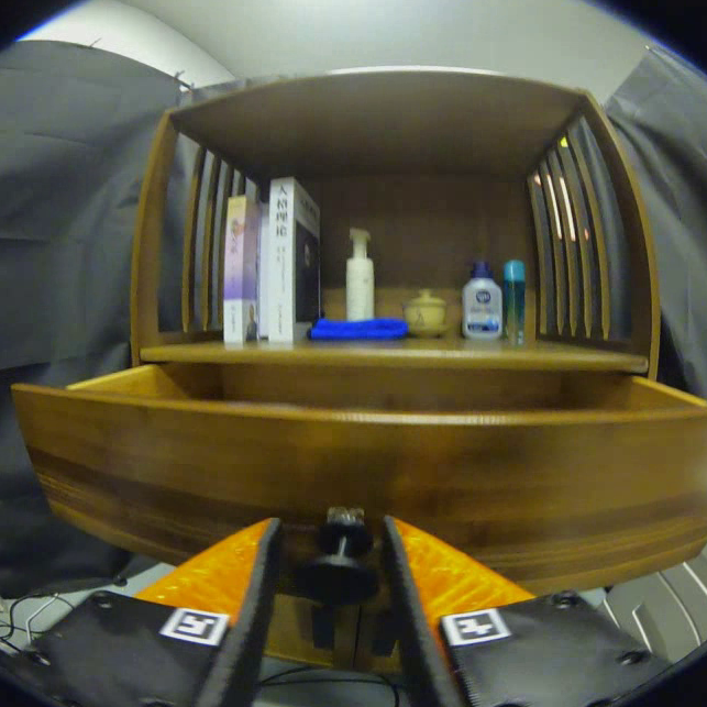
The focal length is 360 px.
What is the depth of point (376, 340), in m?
0.481
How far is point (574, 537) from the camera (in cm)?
13.6
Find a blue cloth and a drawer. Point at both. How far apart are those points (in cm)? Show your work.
Blue cloth: at (383, 327), depth ≈ 49.3 cm
Drawer: at (569, 473), depth ≈ 13.0 cm
Offset in the image plane ≈ 13.9 cm
Depth offset = 49.3 - 13.0 = 36.3 cm
Total distance = √(offset in the image plane² + depth offset²) = √(13.9² + 36.3²) = 38.9 cm
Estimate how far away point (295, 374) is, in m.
0.471
